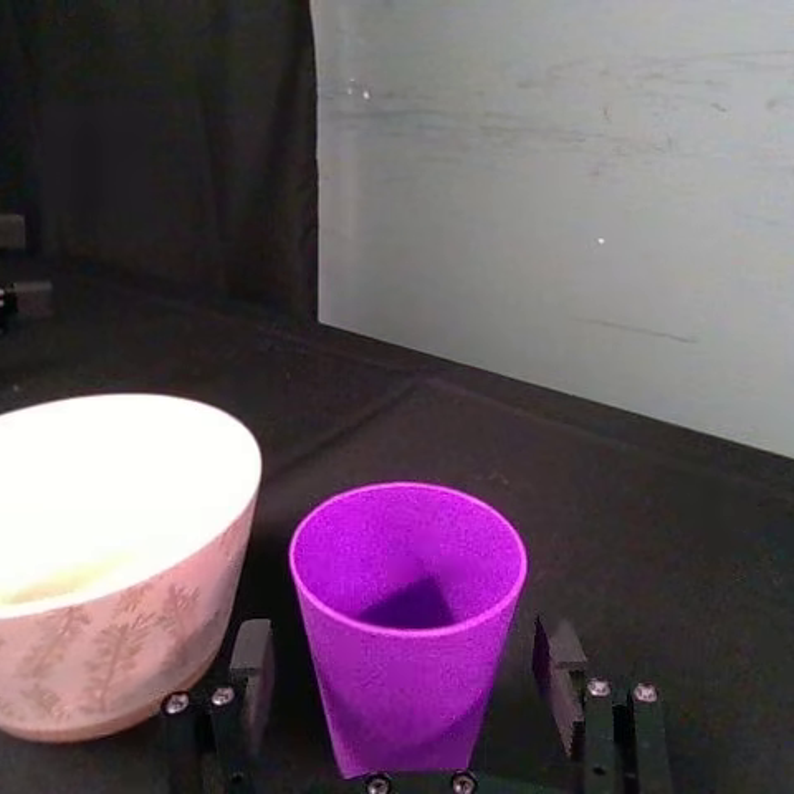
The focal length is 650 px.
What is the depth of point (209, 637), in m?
0.219
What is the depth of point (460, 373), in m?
0.476
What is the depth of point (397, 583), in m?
0.215
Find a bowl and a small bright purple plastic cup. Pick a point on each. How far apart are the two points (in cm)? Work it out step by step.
Bowl: at (50, 553), depth ≈ 27.0 cm
Small bright purple plastic cup: at (406, 569), depth ≈ 21.3 cm
Gap across the image ≈ 14.4 cm
Depth gap = 27.0 − 21.3 = 5.7 cm
Total distance = √(gap across the image² + depth gap²) = √(14.4² + 5.7²) = 15.5 cm
